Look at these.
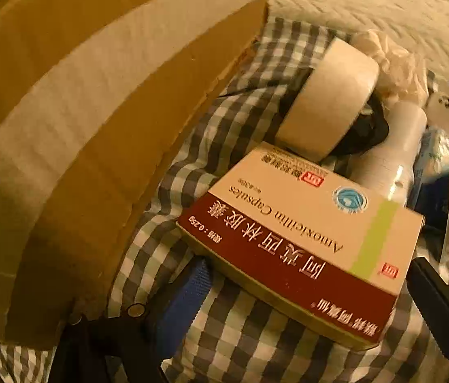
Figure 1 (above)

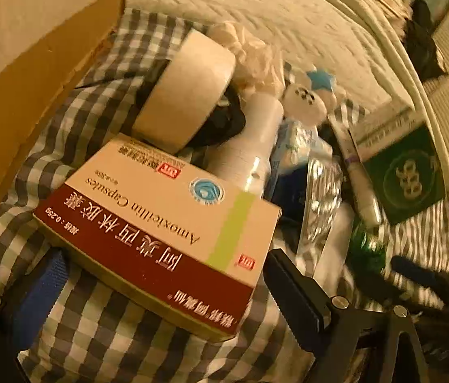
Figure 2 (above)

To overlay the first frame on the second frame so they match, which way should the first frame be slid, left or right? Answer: Left
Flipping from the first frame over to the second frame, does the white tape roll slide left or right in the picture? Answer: Left
